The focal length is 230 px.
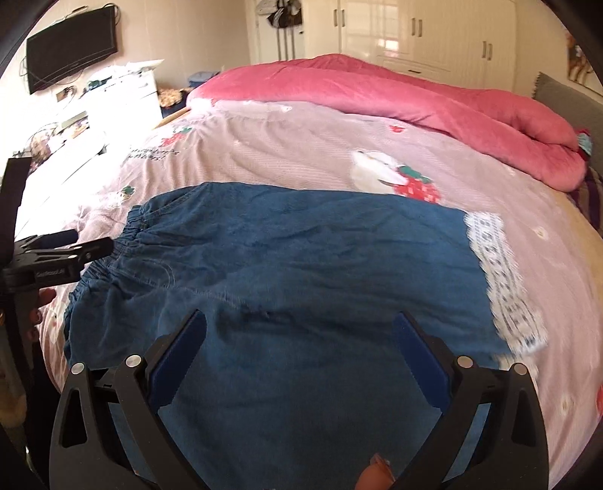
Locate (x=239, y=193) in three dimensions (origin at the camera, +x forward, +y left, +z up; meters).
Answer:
(0.281, 0.076, 0.069)

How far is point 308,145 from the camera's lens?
0.387m

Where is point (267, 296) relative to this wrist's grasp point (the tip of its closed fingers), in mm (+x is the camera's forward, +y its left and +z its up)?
(39, 25, 0)

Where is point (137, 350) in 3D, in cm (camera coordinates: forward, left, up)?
(14.4, 13.5, -8.5)

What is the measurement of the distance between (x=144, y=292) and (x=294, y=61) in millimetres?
1276

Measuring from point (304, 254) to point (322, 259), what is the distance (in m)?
0.018

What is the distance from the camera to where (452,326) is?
0.155 m

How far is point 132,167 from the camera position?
1.365ft

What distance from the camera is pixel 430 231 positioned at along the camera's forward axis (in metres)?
0.232

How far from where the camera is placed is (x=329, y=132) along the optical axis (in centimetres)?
42.4

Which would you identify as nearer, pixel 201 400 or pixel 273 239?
pixel 201 400

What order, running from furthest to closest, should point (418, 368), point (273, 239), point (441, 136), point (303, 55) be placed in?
point (303, 55), point (441, 136), point (273, 239), point (418, 368)

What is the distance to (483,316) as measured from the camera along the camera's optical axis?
16.3cm

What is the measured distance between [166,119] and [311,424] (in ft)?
3.272

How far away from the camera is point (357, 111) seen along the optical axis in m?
0.514

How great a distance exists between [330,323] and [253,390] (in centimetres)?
7.2

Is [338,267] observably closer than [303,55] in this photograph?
Yes

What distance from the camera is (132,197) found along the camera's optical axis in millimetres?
326

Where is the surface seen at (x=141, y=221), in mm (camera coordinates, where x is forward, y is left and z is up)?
(260, 214, 37)

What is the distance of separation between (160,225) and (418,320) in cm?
30.1

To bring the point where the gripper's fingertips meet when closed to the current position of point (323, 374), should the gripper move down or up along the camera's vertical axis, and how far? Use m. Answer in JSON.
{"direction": "down", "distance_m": 0.047}

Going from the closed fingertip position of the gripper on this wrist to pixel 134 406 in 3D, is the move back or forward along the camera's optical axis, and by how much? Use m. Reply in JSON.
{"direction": "back", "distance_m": 0.089}

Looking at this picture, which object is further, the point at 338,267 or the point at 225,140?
the point at 225,140

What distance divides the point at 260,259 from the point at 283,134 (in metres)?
0.322

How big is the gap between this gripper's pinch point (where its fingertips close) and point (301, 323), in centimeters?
3.5

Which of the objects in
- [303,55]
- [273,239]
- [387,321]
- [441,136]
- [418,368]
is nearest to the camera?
[418,368]

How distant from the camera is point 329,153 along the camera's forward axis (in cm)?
36.3
